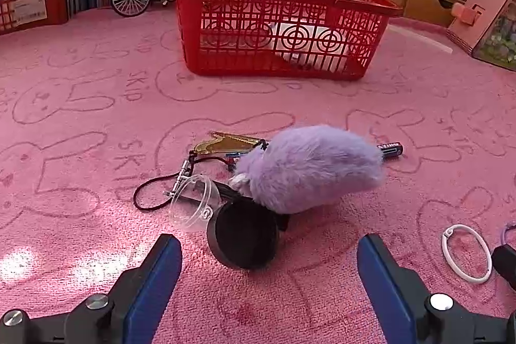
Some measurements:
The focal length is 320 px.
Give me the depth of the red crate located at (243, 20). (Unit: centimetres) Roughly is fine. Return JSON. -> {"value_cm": 24}
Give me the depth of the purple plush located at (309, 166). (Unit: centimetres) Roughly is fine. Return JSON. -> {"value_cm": 11}
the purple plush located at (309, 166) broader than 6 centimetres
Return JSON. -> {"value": false}
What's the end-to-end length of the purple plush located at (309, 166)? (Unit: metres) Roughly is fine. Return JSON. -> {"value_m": 0.06}
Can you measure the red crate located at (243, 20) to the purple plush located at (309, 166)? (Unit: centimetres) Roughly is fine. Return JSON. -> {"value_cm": 17}
